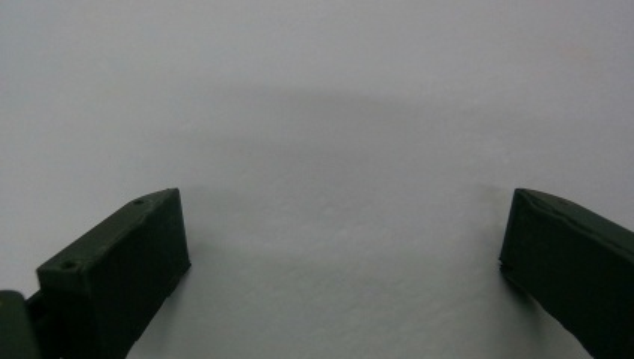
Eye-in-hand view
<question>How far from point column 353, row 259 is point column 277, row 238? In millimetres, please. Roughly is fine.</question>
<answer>24 mm</answer>
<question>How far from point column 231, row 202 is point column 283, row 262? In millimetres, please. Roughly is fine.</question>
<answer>26 mm</answer>
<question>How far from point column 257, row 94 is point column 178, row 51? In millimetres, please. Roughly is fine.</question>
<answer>42 mm</answer>
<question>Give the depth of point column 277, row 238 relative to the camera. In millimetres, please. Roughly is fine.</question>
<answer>99 mm</answer>
